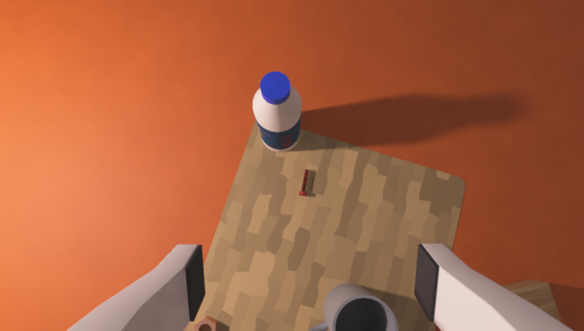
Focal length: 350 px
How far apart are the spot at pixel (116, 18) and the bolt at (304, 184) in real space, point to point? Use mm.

387mm.

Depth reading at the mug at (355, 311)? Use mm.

441mm.

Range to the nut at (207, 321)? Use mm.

429mm.

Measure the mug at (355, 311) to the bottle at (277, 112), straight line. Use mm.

271mm.

